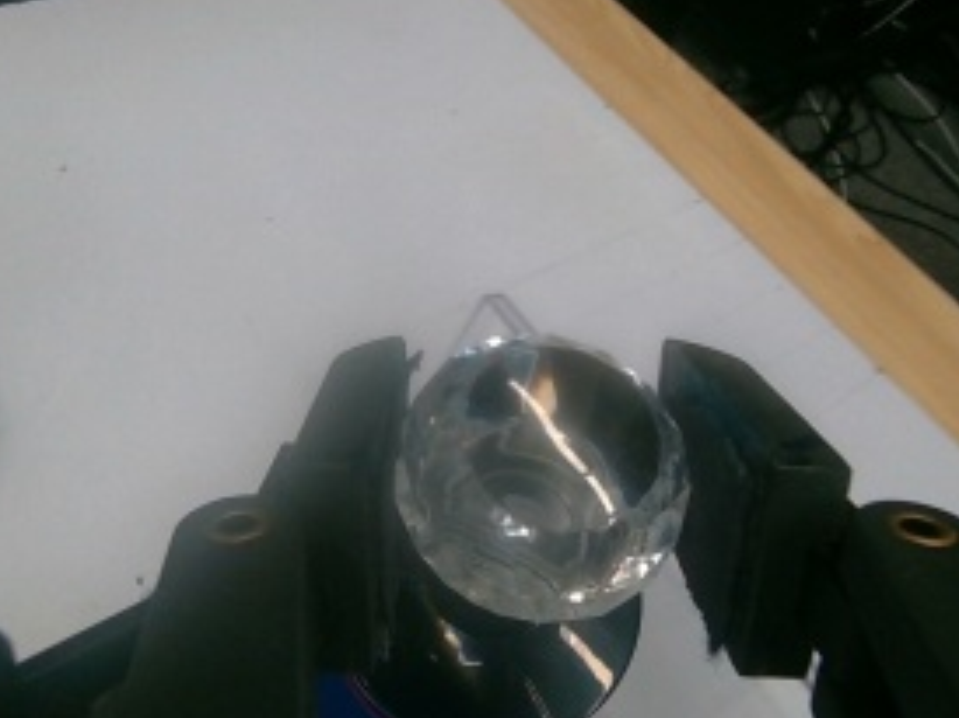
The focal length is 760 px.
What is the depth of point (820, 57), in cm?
156.2
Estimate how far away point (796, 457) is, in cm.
7.6
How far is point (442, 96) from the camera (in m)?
0.404
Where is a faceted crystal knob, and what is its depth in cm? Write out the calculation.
Position in the image: (540, 478)
Edges: (404, 446), (679, 514)
Apparent span = √((679 - 404)² + (514 - 446)²) = 283 px
True span ≈ 3.3 cm
Distance from the camera = focal length × true span / apparent span = 760 × 3.3 / 283 = 8.9 cm
